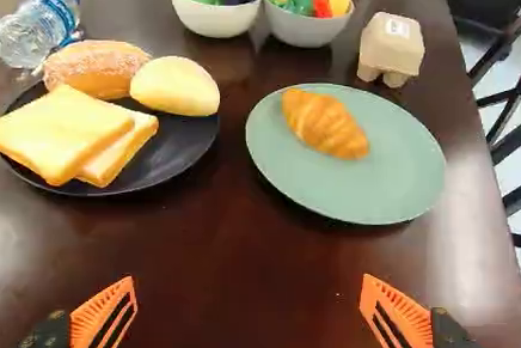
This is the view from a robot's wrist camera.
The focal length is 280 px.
1. How far apart are the pale green plate at pixel (x=399, y=176) and the plastic bottle at pixel (x=36, y=29) in real space, point to point?
approx 0.537 metres
2. Planning a pinch grasp on the small egg carton at pixel (x=391, y=47): how wide is it?
0.098 metres or so.
3. Width of the croissant at pixel (x=326, y=126) please.
The croissant at pixel (x=326, y=126): about 0.066 metres.
4. Roughly how far is the croissant at pixel (x=326, y=126) from the black plate at pixel (x=176, y=158) in the actual scene?
Just about 0.189 metres.
5. In this image, which is closer: the black plate at pixel (x=176, y=158) or the plastic bottle at pixel (x=36, y=29)?
Going with the black plate.
